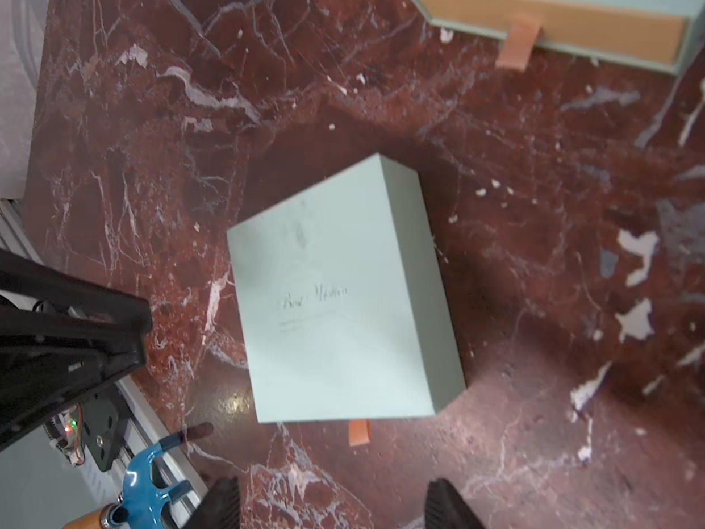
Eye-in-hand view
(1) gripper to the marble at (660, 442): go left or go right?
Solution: Right
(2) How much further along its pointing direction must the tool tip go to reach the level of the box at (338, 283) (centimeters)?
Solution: 7.7 cm
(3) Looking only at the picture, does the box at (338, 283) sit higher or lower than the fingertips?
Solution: Higher
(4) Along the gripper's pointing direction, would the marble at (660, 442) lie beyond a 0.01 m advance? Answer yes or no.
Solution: Yes
